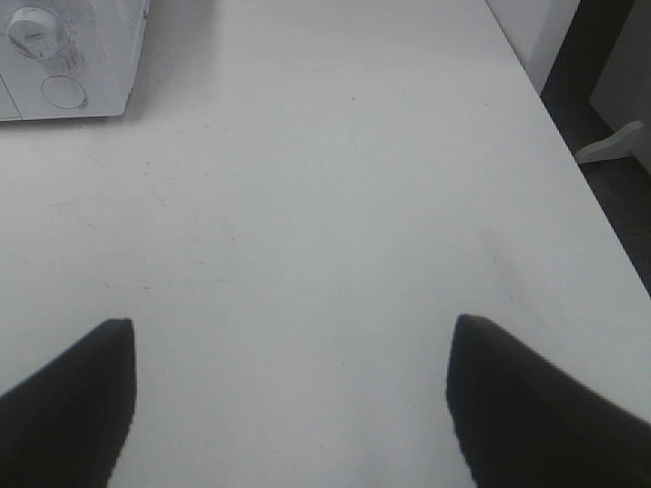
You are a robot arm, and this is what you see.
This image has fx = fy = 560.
**The microwave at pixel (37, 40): lateral and vertical shift needed to align the TCP?**
Left by 188 mm; up by 41 mm.

**How far forward is the microwave, measured from the fingertips along where the gripper points?**
354 mm.

**Is the round button at pixel (62, 91) beyond where the jaws end up after a 600 mm advance along their pointing direction?**
Nope.

**Which way is the round button at pixel (62, 91), left or right of the gripper jaws?**
Left.

